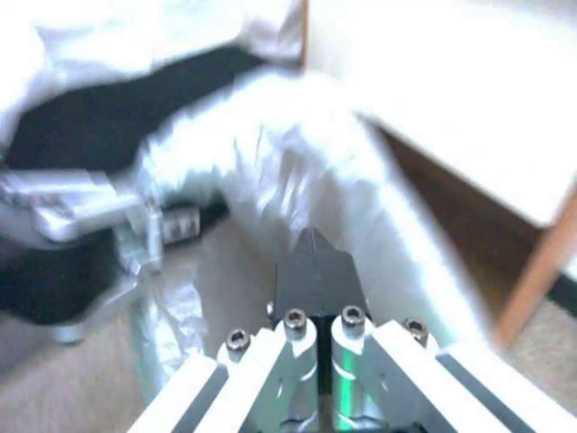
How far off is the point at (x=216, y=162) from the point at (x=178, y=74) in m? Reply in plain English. I'd say 0.320 metres.
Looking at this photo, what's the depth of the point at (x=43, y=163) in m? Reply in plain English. About 0.395 metres from the camera.
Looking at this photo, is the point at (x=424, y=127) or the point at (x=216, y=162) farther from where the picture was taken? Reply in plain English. The point at (x=424, y=127) is the farther one.
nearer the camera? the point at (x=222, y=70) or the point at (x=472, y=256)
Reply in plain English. The point at (x=222, y=70) is nearer the lens.
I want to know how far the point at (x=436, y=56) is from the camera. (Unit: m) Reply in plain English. It's 0.307 metres away.
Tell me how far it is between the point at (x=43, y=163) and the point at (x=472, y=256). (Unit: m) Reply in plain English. Approximately 0.711 metres.
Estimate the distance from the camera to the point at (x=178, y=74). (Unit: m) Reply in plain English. That's 0.435 metres.
